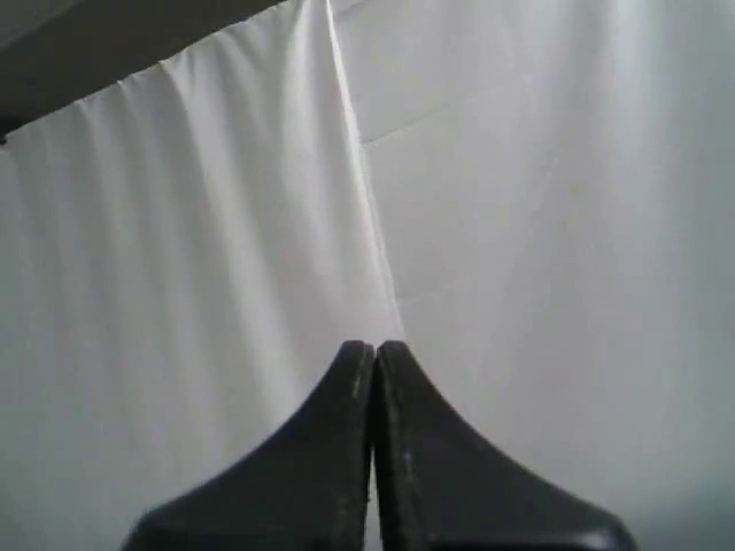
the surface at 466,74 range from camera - 0.77 metres.
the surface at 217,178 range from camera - 0.89 metres.
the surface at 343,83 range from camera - 0.83 metres.
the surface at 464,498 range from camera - 0.06 metres.
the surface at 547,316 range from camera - 0.77 metres.
